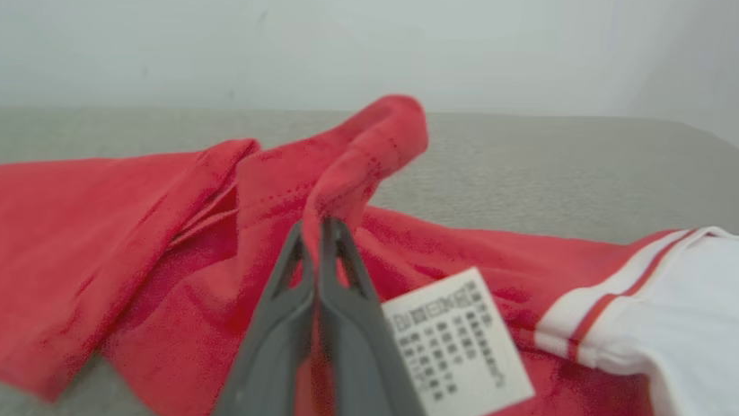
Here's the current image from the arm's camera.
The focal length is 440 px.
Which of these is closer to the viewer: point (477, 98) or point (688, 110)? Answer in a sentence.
Point (477, 98) is closer to the camera.
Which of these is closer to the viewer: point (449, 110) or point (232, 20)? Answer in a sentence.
Point (232, 20) is closer to the camera.
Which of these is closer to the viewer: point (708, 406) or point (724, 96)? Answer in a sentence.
Point (708, 406) is closer to the camera.
